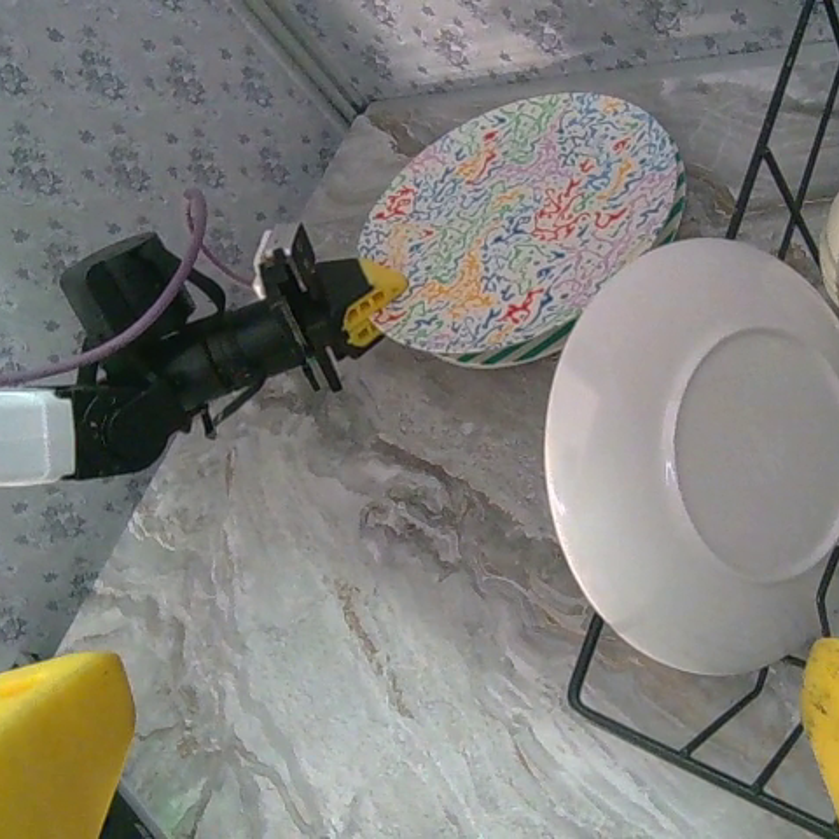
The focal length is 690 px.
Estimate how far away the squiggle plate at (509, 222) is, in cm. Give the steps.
True span ≈ 25.8 cm
Edges: (390, 336), (636, 107)
Span in the image = √((636 − 390)² + (336 − 107)²) = 336 px
Depth = focal length × true span / span in the image = 690 × 25.8 / 336 = 53.0 cm
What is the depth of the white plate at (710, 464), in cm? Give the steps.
True span ≈ 19.3 cm
Edges: (710, 240), (710, 673)
Span in the image = 673 − 240 = 433 px
Depth = focal length × true span / span in the image = 690 × 19.3 / 433 = 30.8 cm
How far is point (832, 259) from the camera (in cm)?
35.9
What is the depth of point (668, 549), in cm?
27.4
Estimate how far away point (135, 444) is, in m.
0.45
